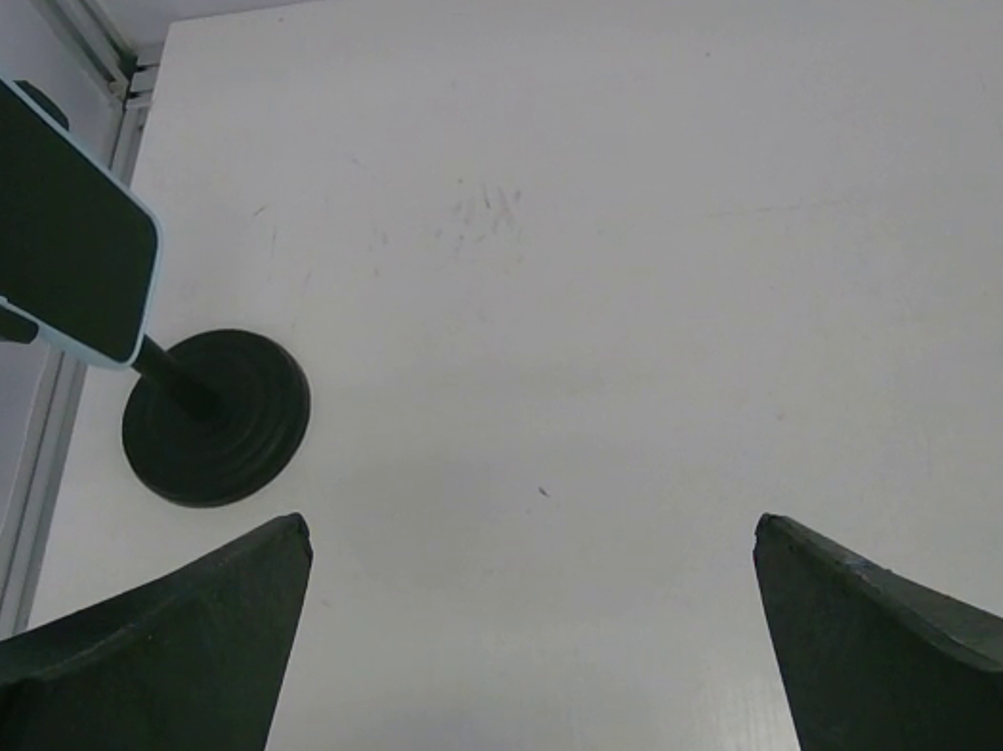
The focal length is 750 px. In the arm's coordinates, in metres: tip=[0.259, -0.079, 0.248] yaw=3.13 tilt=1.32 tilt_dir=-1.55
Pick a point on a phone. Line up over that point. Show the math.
Phone: at (31, 232)
Going straight down, the gripper lands at: (606, 683)
Gap right in the image: about -0.189 m
Gap up in the image: about 0.136 m
Image right, in the arm's axes = (cos(yaw), sin(yaw)) = (cos(3.13), sin(3.13)) = (-1.000, 0.012)
Image up, in the arm's axes = (-sin(yaw), cos(yaw)) = (-0.012, -1.000)
Move = gap right * image right + gap up * image up = -0.189 * (-1.000, 0.012) + 0.136 * (-0.012, -1.000) = (0.187, -0.138) m
Target = tip + move = (0.259, -0.079) + (0.187, -0.138) = (0.446, -0.217) m
Length of the move = sqrt(0.187^2 + (-0.138)^2) = 0.232 m
Lined up already (within 0.02 m)? 0.232 >= 0.02, so no
